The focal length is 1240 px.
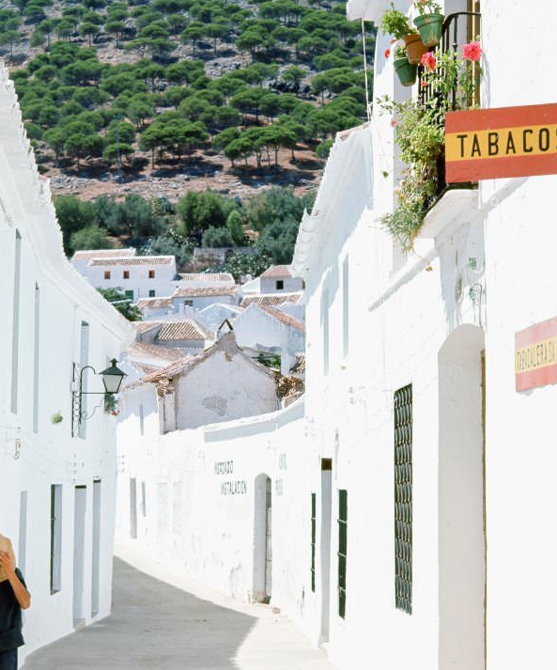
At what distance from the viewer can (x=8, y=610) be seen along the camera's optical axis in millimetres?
7483

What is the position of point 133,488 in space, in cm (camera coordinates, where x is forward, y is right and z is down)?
(3893, -458, 485)

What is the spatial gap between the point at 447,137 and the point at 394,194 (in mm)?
4529

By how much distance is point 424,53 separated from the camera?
8.58 metres

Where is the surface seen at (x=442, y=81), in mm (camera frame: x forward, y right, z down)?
(7848, 1024, -1580)

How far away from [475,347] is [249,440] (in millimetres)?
15379

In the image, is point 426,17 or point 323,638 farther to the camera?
point 323,638

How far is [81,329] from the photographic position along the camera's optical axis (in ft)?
64.9

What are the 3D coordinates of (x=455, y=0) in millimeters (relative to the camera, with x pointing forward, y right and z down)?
(8734, 1219, -2311)

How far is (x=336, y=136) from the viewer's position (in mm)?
13424

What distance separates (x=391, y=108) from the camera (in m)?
9.47

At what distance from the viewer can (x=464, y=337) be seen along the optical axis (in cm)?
835

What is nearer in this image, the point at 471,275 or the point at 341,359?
the point at 471,275

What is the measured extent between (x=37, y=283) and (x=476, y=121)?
10.5 metres

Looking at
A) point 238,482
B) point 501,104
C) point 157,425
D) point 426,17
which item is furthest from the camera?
point 157,425

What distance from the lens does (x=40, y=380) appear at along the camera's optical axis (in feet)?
51.8

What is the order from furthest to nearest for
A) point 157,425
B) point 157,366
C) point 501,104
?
point 157,366 → point 157,425 → point 501,104

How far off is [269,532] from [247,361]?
1320 cm

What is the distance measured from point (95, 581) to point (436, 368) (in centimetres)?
1357

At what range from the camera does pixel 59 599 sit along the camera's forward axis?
17.2m

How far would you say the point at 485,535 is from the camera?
8.55 meters

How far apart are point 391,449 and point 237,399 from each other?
25.1 m

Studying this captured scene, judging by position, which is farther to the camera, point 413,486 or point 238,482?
point 238,482
